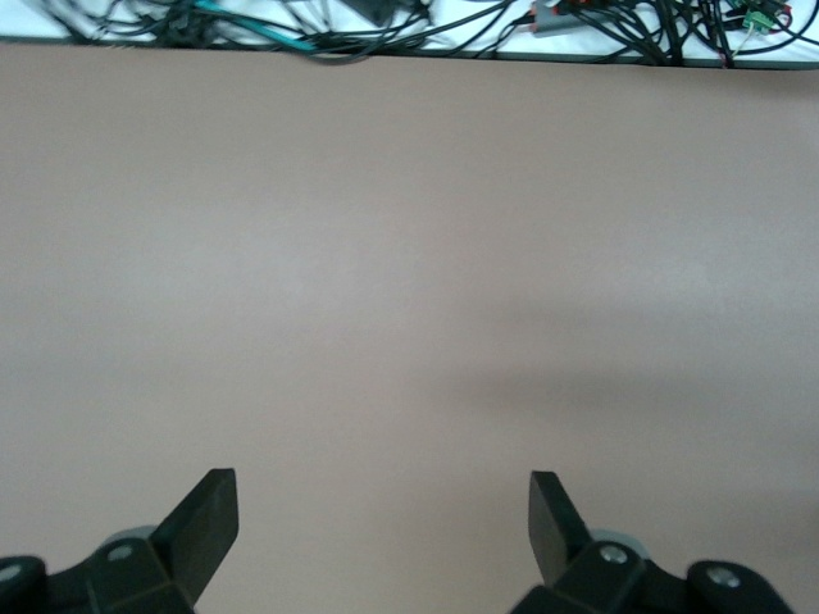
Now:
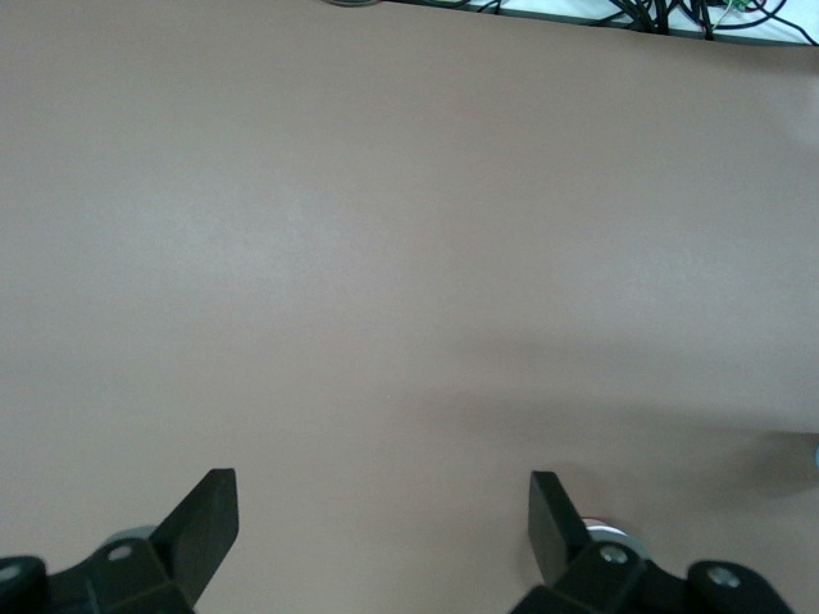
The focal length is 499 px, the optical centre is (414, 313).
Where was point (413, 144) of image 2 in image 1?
[413, 201]
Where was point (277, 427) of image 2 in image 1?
[288, 504]
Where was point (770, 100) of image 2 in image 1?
[802, 127]
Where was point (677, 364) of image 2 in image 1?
[712, 419]
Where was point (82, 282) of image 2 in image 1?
[84, 365]
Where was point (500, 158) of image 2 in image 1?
[507, 210]
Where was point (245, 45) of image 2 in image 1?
[233, 111]
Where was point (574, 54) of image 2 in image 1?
[581, 94]
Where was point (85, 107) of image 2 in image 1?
[76, 186]
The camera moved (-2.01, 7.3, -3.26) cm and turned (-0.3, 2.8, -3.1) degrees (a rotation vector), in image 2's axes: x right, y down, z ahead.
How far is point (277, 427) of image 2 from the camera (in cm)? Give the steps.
In image 1: (288, 504)
Lens distortion: small
With the camera's turn undone = (288, 504) rotated by (0.3, -2.8, 3.1) degrees = (252, 496)
Disparity in y = 496 - 427 = 69 px
Pixels from centre = 496 - 313 = 183 px
Depth = (focal length * move down - pixels from centre * move ahead) / disparity = (499 * 7.3 - 183 * (-3.26)) / 69 = (3642.7 - (-596.58)) / 69 = 4239.28 / 69 = 61.4 cm
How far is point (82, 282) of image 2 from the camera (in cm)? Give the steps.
In image 1: (84, 365)
Lens distortion: small
With the camera's turn undone = (84, 365) rotated by (0.3, -2.8, 3.1) degrees = (46, 345)
Disparity in y = 345 - 282 = 63 px
Pixels from centre = 345 - 313 = 32 px
Depth = (focal length * move down - pixels from centre * move ahead) / disparity = (499 * 7.3 - 32 * (-3.26)) / 63 = (3642.7 - (-104.32)) / 63 = 3747.02 / 63 = 59.5 cm
